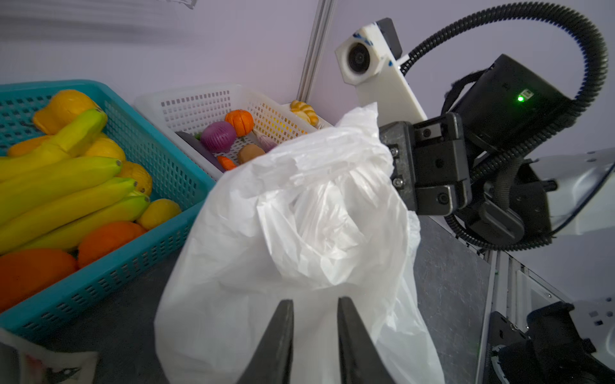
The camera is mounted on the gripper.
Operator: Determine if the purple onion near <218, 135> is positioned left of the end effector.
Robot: yes
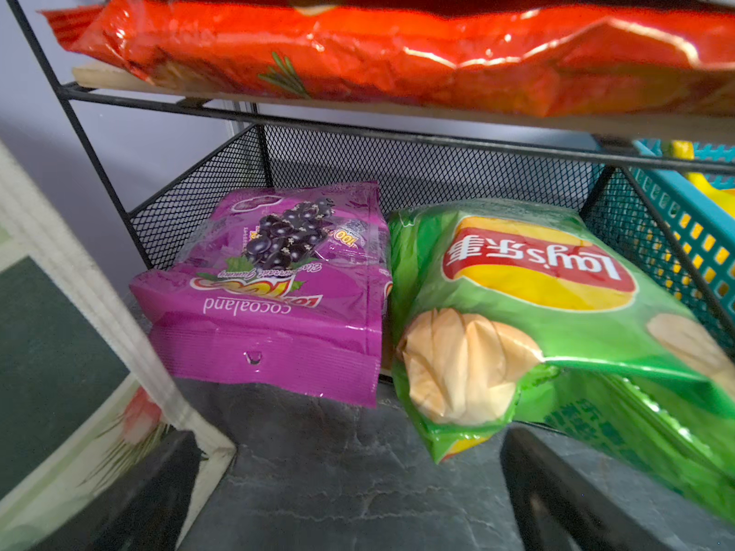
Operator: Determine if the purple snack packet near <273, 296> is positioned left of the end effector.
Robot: yes
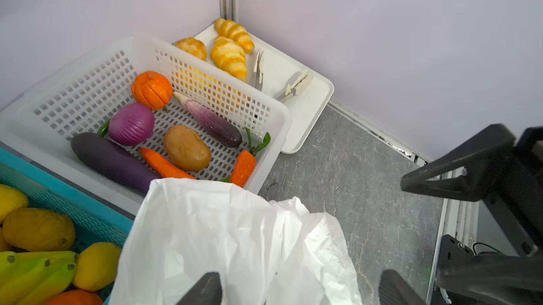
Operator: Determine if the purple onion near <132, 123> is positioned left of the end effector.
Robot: yes
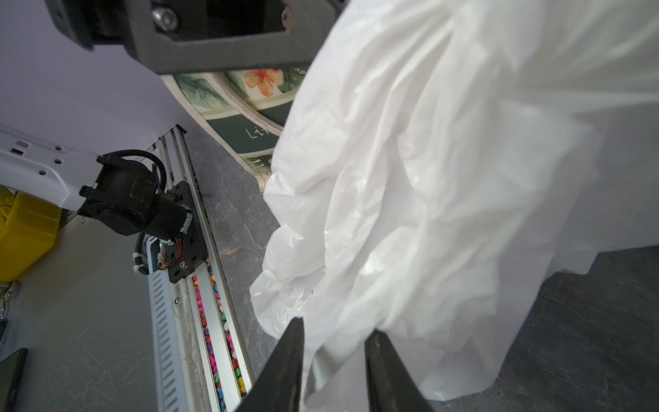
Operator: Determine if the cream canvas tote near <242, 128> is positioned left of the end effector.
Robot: yes
